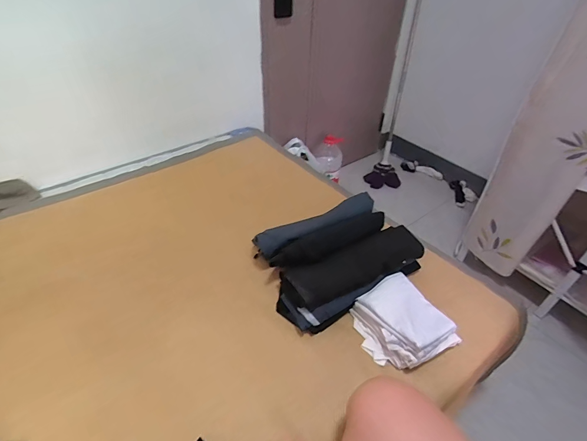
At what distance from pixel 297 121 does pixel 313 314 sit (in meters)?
1.045

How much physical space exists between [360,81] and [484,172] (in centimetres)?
74.9

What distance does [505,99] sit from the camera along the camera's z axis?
1.124 m

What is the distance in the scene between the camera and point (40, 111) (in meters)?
1.068

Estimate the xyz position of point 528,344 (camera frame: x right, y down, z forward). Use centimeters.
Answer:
(79.6, 41.7, 113.8)

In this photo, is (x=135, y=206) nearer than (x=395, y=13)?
Yes

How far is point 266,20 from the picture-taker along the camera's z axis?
1.199 meters

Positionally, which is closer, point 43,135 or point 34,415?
point 34,415

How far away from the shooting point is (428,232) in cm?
175.1

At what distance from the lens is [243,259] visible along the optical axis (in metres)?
0.861

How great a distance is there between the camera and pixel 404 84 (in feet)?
5.463

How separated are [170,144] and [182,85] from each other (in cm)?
22.6

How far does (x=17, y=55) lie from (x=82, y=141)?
28.9 centimetres

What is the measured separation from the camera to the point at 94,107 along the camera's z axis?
1158mm

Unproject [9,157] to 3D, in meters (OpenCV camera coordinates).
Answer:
(-0.882, -0.197, 1.046)

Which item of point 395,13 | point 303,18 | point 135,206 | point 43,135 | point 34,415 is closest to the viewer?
point 34,415

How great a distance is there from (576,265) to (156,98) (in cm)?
152.0

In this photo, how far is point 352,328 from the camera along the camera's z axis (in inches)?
29.35

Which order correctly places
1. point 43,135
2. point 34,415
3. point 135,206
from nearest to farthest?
point 34,415
point 135,206
point 43,135

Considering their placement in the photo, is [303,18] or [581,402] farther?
[303,18]

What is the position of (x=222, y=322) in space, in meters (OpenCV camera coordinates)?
(-0.156, 0.224, 0.742)

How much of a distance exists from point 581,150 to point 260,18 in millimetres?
1077

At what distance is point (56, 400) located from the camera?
0.630 meters
